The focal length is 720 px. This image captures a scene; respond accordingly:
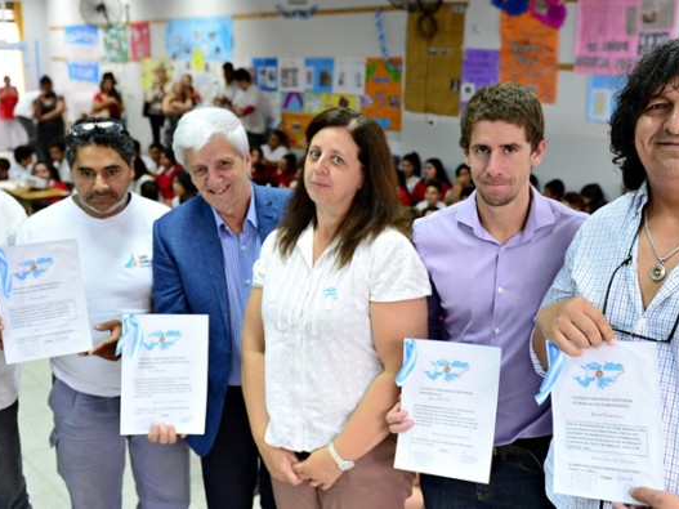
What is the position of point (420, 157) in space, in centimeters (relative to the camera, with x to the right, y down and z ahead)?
(92, -109, 804)

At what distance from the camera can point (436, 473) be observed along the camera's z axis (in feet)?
5.44

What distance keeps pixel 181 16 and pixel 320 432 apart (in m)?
11.1

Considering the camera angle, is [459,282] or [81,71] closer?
[459,282]

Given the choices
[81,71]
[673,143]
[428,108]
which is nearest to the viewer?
[673,143]

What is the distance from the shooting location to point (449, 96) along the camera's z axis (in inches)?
297

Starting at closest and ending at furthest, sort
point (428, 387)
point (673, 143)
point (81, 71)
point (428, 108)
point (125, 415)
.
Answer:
point (673, 143) < point (428, 387) < point (125, 415) < point (428, 108) < point (81, 71)

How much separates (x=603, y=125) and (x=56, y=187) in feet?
19.6

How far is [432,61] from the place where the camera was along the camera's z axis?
7670 mm

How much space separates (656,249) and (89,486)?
1.86 meters

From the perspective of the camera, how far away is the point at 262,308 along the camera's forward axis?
6.09 ft

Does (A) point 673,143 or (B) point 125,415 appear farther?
(B) point 125,415

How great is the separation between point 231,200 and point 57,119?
11.5m

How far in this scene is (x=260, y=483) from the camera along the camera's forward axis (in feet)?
7.52

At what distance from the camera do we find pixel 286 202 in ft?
6.82

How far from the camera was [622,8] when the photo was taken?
5935mm

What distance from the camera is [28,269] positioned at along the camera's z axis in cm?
212

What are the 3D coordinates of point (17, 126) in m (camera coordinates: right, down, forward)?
(-6.88, -2.73, 15.68)

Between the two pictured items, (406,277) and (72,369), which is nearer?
(406,277)

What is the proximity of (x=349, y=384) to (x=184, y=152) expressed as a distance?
84cm

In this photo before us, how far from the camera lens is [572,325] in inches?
52.5

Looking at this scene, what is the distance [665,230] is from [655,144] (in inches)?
7.1

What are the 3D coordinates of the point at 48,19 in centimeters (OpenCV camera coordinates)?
(-628, -507, 1579)
